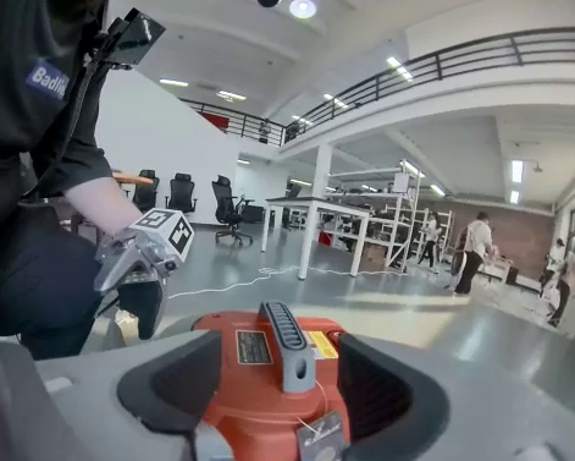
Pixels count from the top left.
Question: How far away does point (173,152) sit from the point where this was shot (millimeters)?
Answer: Approximately 3284mm.

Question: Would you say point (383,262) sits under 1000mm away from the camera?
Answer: No.

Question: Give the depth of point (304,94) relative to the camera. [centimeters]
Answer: The camera is 601.5cm from point (304,94).

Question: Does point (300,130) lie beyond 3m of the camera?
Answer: Yes.

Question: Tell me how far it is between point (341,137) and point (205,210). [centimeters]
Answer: I'd say 327.2cm.

